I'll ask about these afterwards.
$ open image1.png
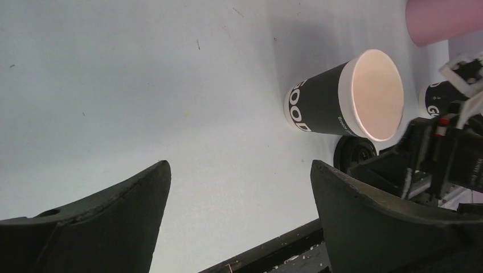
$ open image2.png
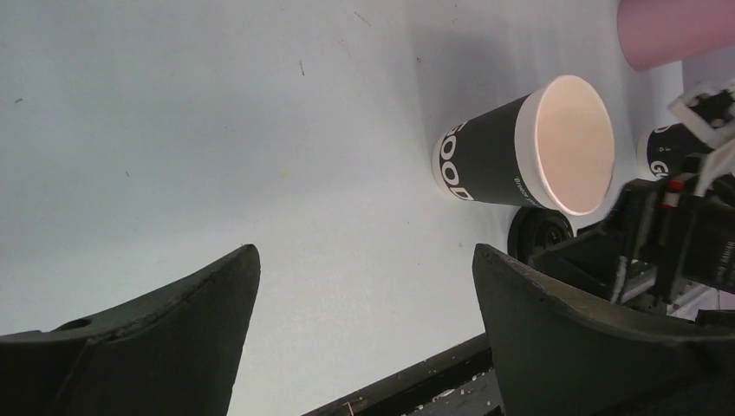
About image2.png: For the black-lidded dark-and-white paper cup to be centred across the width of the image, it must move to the left.
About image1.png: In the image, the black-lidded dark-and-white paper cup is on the right.
